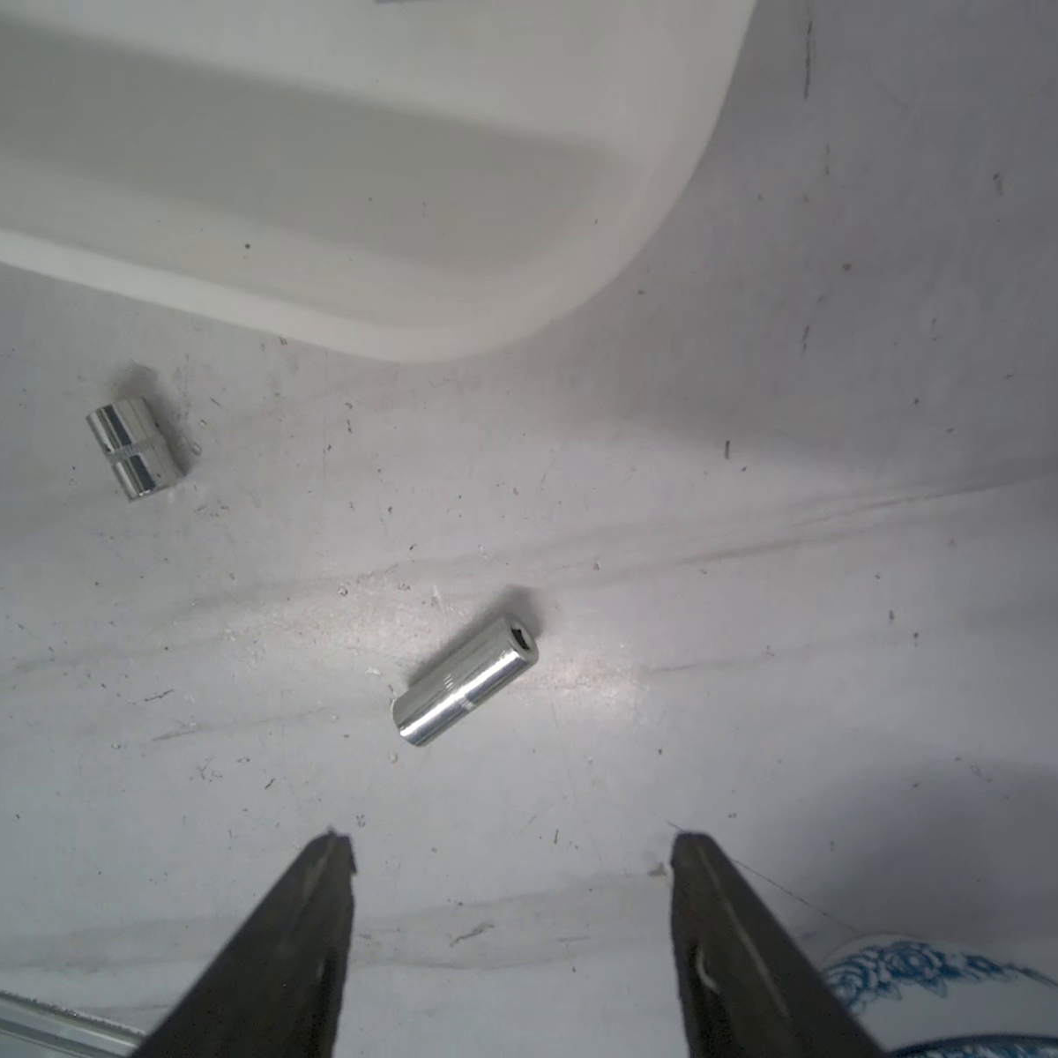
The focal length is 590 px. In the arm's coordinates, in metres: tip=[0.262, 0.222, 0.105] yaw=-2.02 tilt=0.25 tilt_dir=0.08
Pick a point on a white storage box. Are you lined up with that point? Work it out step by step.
White storage box: pixel (331, 230)
Where the gripper would land: (556, 628)
Gap right in the picture ≈ -0.063 m
Gap up in the picture ≈ 0.106 m
Picture right, in the arm's axes = (cos(yaw), sin(yaw)) = (cos(-2.02), sin(-2.02)) = (-0.434, -0.901)
Picture up, in the arm's axes = (-sin(yaw), cos(yaw)) = (0.901, -0.434)
Move = gap right × picture right + gap up × picture up = -0.063 × (-0.434, -0.901) + 0.106 × (0.901, -0.434) = (0.123, 0.011) m
New position = tip + move = (0.262, 0.222) + (0.123, 0.011) = (0.385, 0.233) m
Distance to move = √(0.123² + 0.011²) = 0.123 m
Lined up (within 0.02 m)? 0.123 ≥ 0.02, so no
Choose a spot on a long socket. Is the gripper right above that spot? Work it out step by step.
Long socket: pixel (466, 679)
Where the gripper would land: (556, 628)
Gap right in the picture ≈ -0.027 m
Gap up in the picture ≈ -0.014 m
Picture right, in the arm's axes = (cos(yaw), sin(yaw)) = (cos(-2.02), sin(-2.02)) = (-0.434, -0.901)
Picture up, in the arm's axes = (-sin(yaw), cos(yaw)) = (0.901, -0.434)
Move = gap right × picture right + gap up × picture up = -0.027 × (-0.434, -0.901) + (-0.014) × (0.901, -0.434) = (-0.001, 0.030) m
New position = tip + move = (0.262, 0.222) + (-0.001, 0.030) = (0.261, 0.252) m
Distance to move = √((-0.001)² + 0.030²) = 0.030 m
Lined up (within 0.02 m)? 0.030 ≥ 0.02, so no
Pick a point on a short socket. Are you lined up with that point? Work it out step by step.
Short socket: pixel (137, 450)
Where the gripper would land: (556, 628)
Gap right in the picture ≈ -0.123 m
Gap up in the picture ≈ 0.050 m
Picture right, in the arm's axes = (cos(yaw), sin(yaw)) = (cos(-2.02), sin(-2.02)) = (-0.434, -0.901)
Picture up, in the arm's axes = (-sin(yaw), cos(yaw)) = (0.901, -0.434)
Move = gap right × picture right + gap up × picture up = -0.123 × (-0.434, -0.901) + 0.050 × (0.901, -0.434) = (0.098, 0.089) m
New position = tip + move = (0.262, 0.222) + (0.098, 0.089) = (0.360, 0.311) m
Distance to move = √(0.098² + 0.089²) = 0.132 m
Lined up (within 0.02 m)? 0.132 ≥ 0.02, so no
